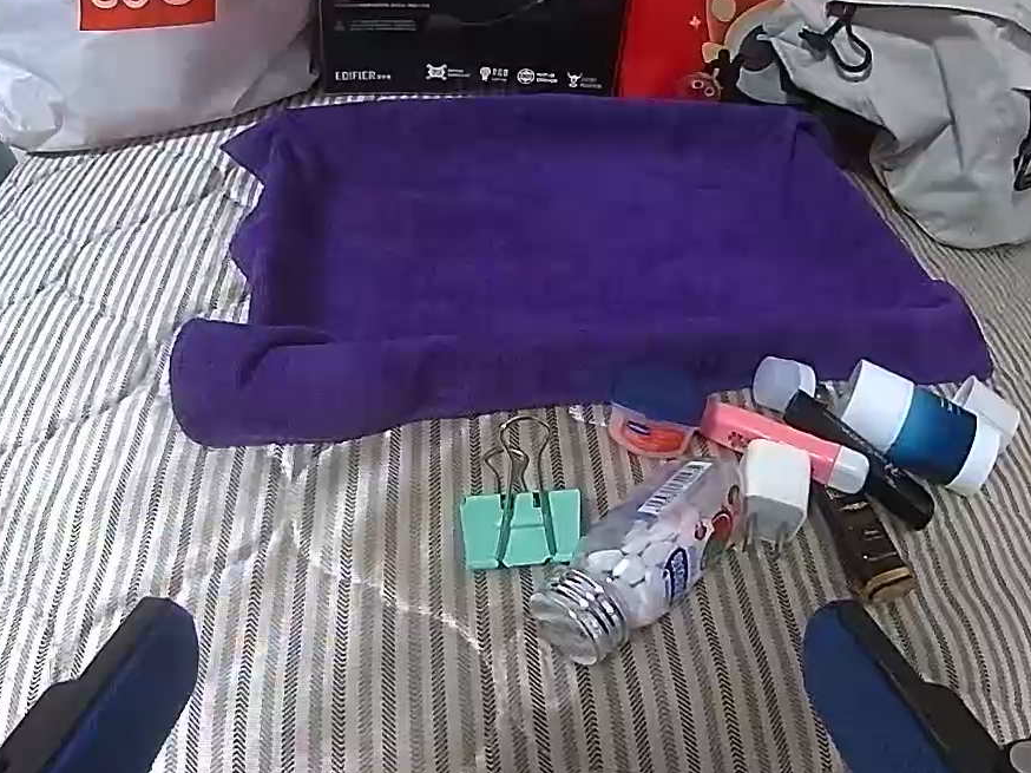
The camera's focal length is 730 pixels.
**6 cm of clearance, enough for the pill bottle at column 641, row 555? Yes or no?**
Yes

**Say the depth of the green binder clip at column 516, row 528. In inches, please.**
9.9 in

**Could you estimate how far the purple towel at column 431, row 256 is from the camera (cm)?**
35.5 cm

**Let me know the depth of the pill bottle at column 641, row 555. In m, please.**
0.222 m

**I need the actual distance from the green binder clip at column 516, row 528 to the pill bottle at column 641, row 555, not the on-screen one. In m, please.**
0.049 m

